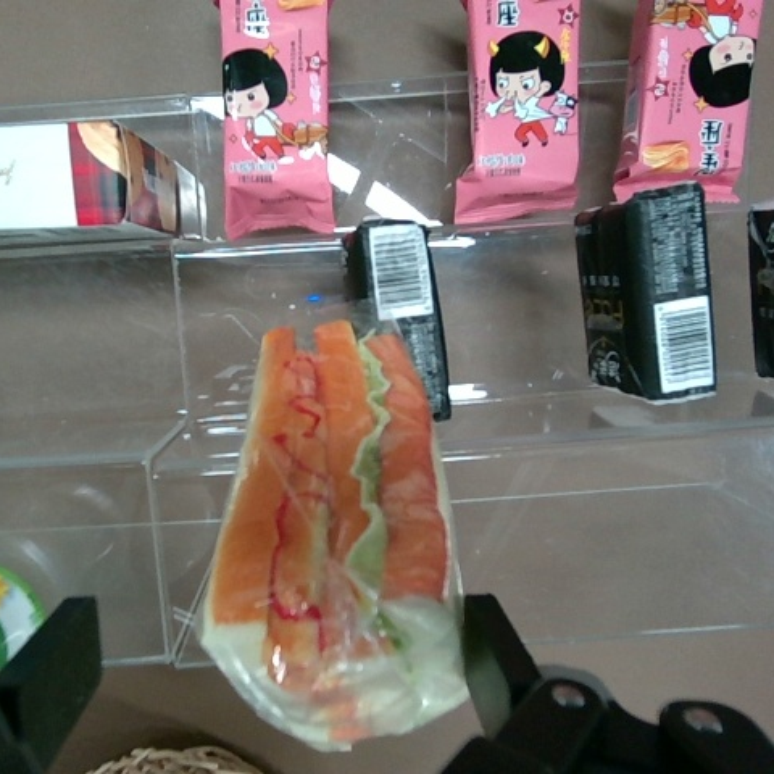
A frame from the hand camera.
Pointing the fingers straight at the small black packet @ column 644, row 257 calls for a shift of 11.9 centimetres to the right and 9.0 centimetres up.
The approach-axis offset between the TCP and the small black packet @ column 644, row 257 is 7.1 centimetres.
